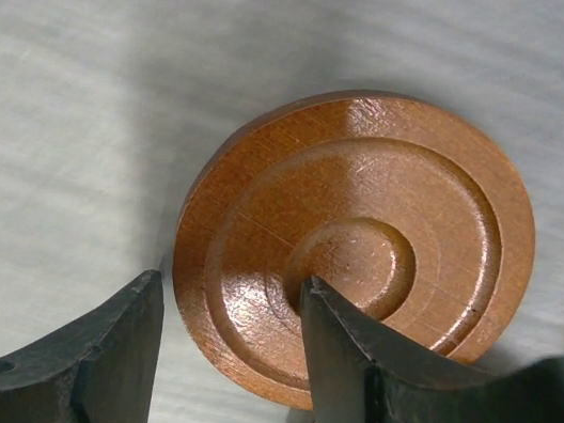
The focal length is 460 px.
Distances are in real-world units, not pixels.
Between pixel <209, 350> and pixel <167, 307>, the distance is 2 centimetres.
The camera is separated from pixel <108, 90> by 12 centimetres.
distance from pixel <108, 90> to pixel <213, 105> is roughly 3 centimetres
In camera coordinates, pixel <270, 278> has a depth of 14 centimetres.
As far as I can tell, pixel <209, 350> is 15 centimetres from the camera.
